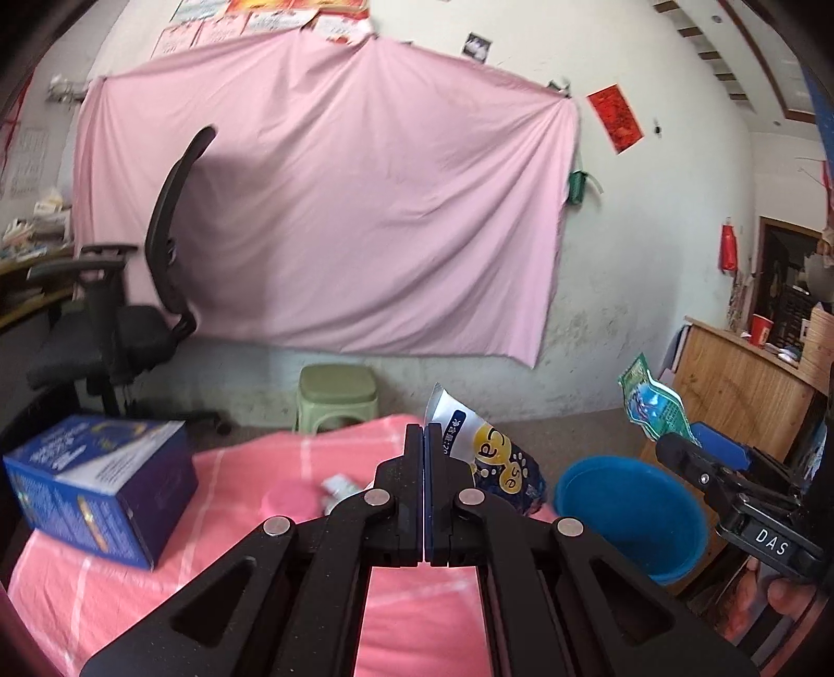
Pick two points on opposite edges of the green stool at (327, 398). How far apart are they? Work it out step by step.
Physical size: about 23.3 cm
Edges: (296, 398), (377, 398)
Apparent size = 377 - 296 = 81 px
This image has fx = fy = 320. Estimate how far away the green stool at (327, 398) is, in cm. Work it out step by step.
Distance from the camera = focal length * physical size / apparent size = 320 * 23.3 / 81 = 92.0 cm
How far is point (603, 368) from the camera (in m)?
1.48
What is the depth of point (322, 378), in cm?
93.8
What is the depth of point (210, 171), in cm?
71.2
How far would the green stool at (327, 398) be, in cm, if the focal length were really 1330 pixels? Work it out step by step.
Distance from the camera = focal length * physical size / apparent size = 1330 * 23.3 / 81 = 382.6 cm
